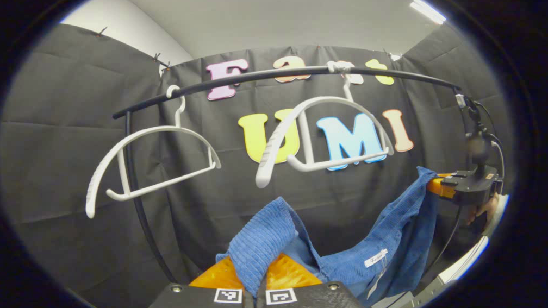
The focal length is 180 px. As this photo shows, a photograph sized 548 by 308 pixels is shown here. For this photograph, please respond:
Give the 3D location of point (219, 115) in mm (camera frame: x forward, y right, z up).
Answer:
(915, -297, 248)

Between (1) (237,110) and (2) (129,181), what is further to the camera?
(1) (237,110)

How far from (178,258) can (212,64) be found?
56.80 inches

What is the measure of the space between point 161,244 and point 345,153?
3.650ft

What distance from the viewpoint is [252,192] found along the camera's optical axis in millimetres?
824

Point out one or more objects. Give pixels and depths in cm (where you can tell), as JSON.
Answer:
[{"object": "garment", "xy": [364, 255]}, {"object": "black rail", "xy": [282, 73], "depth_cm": 26.3}]

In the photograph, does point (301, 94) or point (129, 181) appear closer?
point (129, 181)

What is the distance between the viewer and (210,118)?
2.993 feet

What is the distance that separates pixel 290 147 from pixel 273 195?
0.28 meters

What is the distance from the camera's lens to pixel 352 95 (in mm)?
868

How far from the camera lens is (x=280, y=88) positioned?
3.075 feet

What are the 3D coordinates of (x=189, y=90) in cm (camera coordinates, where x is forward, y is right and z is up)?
(26.0, -14.4, 12.9)

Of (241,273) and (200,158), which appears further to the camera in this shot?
(200,158)

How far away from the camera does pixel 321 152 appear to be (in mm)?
830

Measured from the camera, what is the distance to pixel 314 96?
0.90 m

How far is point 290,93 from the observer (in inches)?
36.43

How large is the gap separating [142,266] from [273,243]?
3.050ft

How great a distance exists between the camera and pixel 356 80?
89.6cm
